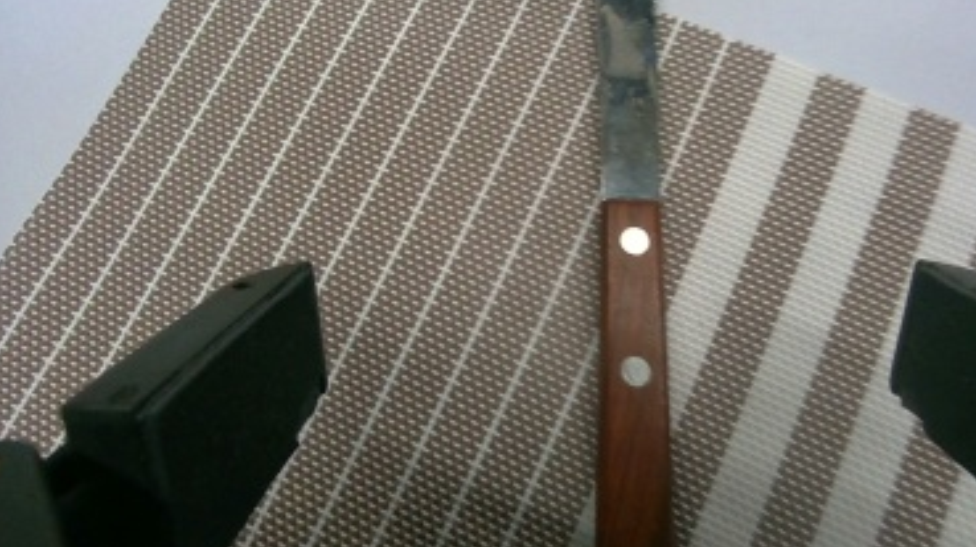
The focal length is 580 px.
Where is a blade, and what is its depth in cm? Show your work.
Location: (628, 56)
Endpoints: (602, 63), (655, 62)
Apparent size = sqrt((655 - 602)^2 + (63 - 62)^2) = 53 px
Actual size: about 1.3 cm
Depth = focal length * actual size / apparent size = 580 * 1.3 / 53 = 14.2 cm
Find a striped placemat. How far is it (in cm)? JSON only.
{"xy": [345, 125], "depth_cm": 14.2}
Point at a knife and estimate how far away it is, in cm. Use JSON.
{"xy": [633, 476], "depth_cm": 11.3}
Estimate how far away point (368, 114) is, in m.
0.14
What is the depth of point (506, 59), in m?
0.14
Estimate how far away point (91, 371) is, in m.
0.13
